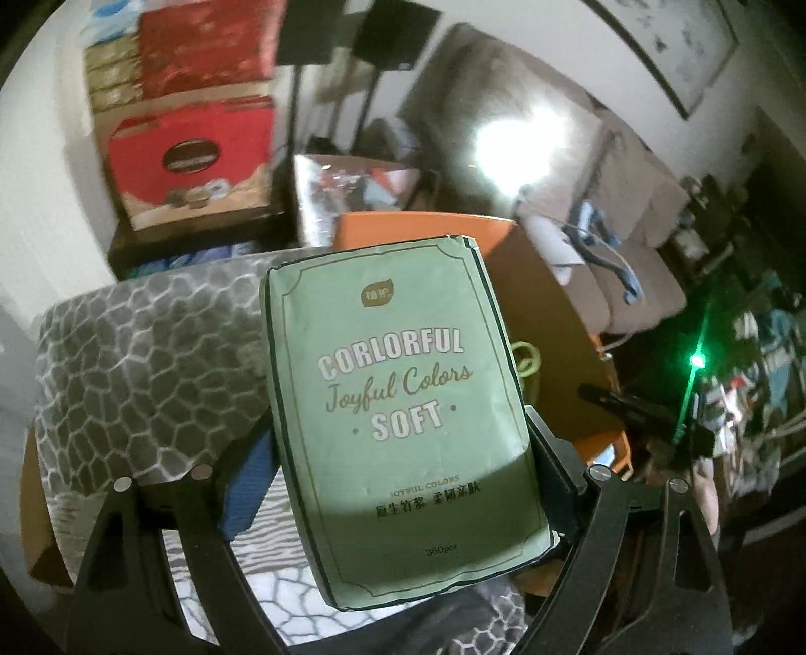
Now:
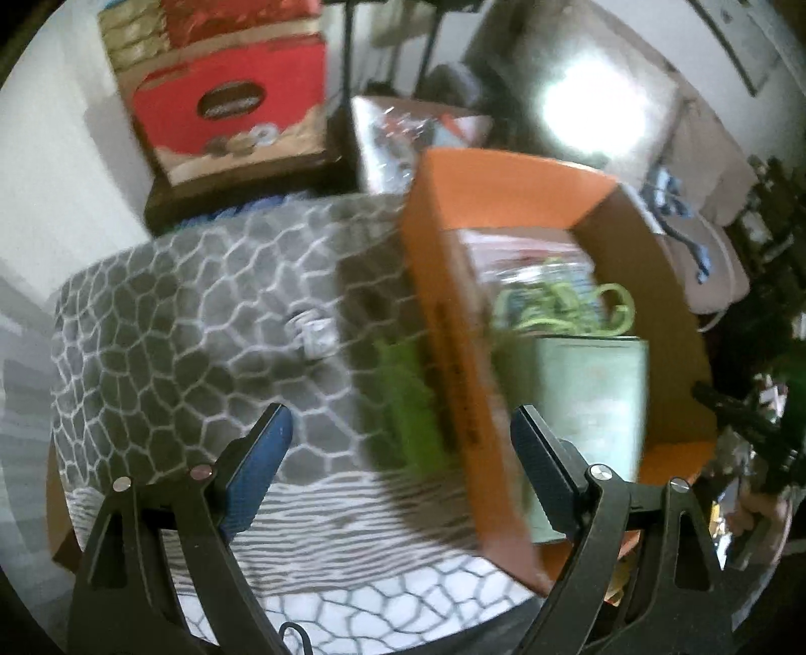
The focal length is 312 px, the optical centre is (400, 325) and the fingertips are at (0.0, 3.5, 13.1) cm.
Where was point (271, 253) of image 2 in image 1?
[227, 295]
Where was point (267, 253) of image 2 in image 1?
[224, 295]
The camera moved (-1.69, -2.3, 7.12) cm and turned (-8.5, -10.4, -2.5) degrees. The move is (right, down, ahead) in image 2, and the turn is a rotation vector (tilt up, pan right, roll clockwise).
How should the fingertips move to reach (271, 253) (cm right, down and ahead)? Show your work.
In image 1: (227, 295)
Lens distortion: too large to triangulate
Depth by eye ≈ 24.6 cm
Right of the camera ≈ -11.1 cm
Down from the camera ≈ -6.2 cm
From the fingertips = (right, down, depth) − fingertips = (-11.1, -6.2, 24.6) − (0.0, 3.5, 13.1) = (-11.1, -9.7, 11.5) cm
Would the fingertips close on that exact spot? no
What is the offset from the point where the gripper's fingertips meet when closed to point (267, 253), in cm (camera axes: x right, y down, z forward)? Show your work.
In image 1: (224, 295)
Lens distortion: too large to triangulate
Depth by eye ≈ 24.5 cm
Right of the camera ≈ -11.4 cm
Down from the camera ≈ -6.2 cm
From the fingertips = (right, down, depth) − fingertips = (-11.4, -6.2, 24.5) − (0.0, 3.5, 13.1) = (-11.4, -9.7, 11.4) cm
Would the fingertips close on that exact spot? no
